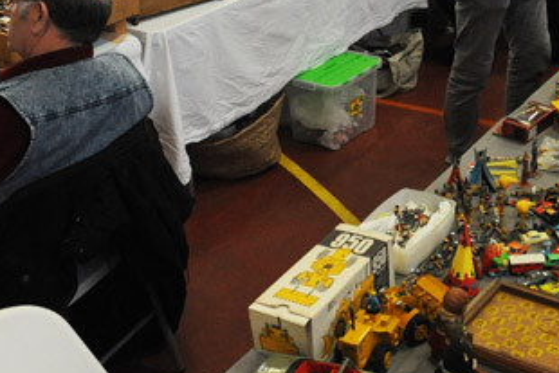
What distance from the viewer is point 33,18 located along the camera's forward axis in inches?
102

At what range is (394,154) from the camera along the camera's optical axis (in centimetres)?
451

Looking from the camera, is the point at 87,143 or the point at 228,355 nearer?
the point at 87,143

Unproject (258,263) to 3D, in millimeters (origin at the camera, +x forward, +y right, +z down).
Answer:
(3785, -72, 284)

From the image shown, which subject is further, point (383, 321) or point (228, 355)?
point (228, 355)

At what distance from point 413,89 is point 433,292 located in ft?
10.4

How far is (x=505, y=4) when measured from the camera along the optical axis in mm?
3612

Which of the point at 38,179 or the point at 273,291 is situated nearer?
the point at 273,291

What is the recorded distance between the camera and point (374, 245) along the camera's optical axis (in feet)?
7.13

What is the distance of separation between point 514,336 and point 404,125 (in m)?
2.82

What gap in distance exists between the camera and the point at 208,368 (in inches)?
129

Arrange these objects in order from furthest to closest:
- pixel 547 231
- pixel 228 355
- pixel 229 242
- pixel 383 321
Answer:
pixel 229 242, pixel 228 355, pixel 547 231, pixel 383 321

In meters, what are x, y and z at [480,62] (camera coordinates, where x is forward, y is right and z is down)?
(3.72, 0.76, -0.47)

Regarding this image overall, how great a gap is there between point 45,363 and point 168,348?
1231 millimetres

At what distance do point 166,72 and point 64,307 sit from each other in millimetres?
1234

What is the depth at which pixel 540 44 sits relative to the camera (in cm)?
383

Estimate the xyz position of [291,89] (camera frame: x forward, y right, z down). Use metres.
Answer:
(4.60, 0.05, -0.45)

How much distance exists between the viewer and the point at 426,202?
8.00 feet

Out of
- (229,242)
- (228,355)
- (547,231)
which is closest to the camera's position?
(547,231)

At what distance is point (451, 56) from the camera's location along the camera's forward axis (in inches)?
214

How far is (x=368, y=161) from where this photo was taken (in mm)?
4472

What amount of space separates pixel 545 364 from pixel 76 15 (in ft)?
4.74

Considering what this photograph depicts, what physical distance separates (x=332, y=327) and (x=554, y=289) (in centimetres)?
52
